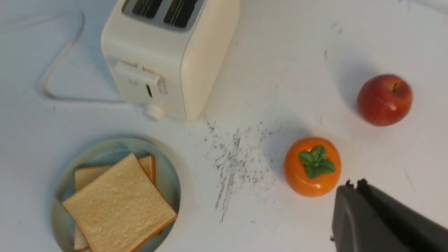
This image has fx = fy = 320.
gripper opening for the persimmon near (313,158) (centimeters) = 8
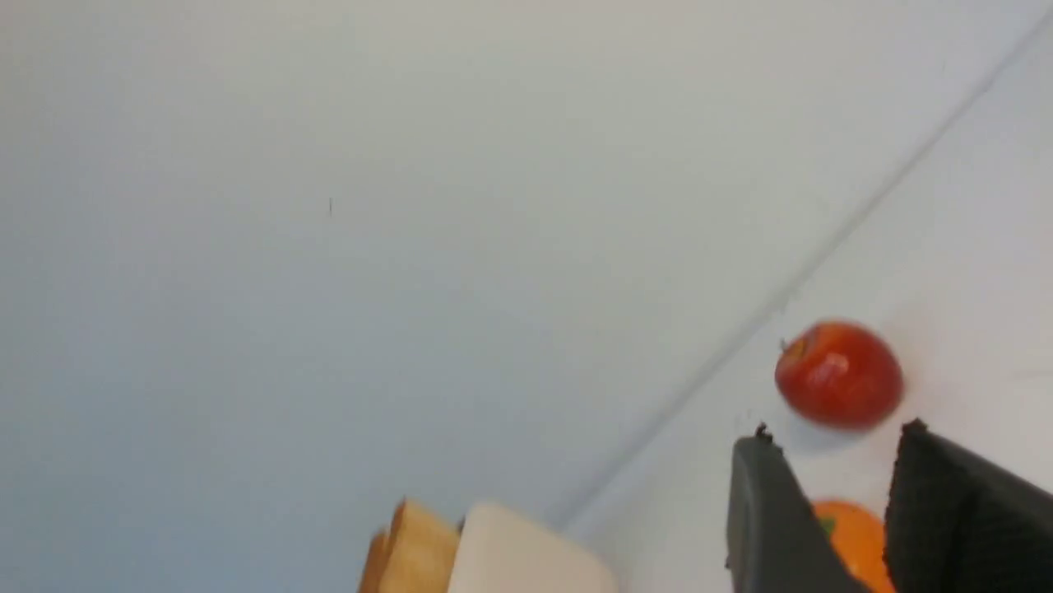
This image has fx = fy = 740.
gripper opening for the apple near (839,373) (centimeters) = 7
